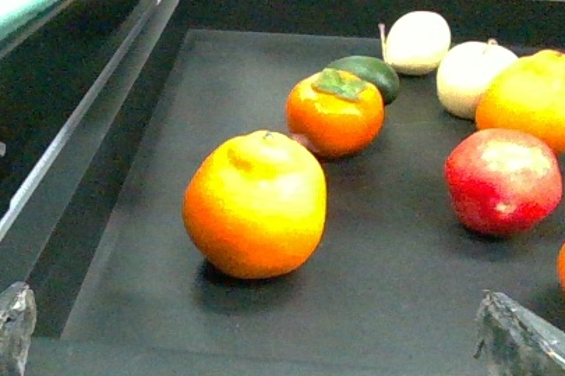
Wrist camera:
### How broad is the red fruit near [502, 180] in inches? Just the number.
3.1

### Identify the one closer to the camera: the persimmon near [332, 113] or the red fruit near [502, 180].
red fruit

